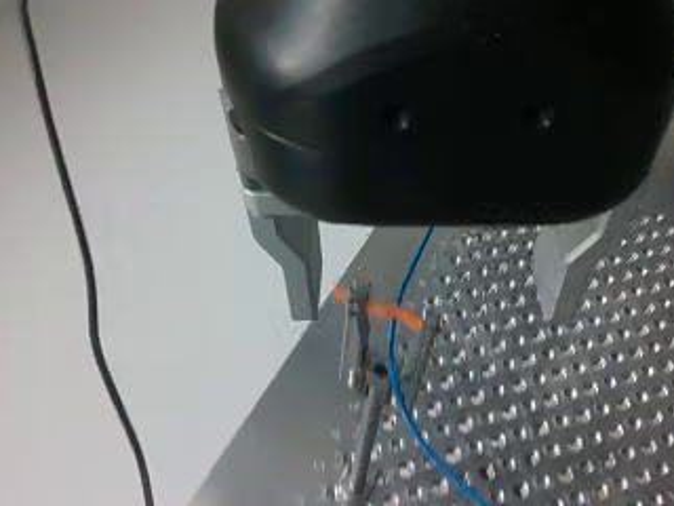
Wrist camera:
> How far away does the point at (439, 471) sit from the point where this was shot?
345 millimeters
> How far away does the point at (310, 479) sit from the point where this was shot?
341 millimeters
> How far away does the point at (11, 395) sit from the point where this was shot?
672 millimeters
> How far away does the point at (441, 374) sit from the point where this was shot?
382 millimeters
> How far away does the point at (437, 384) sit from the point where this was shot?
377 millimeters
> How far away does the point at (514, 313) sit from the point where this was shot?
413 millimeters
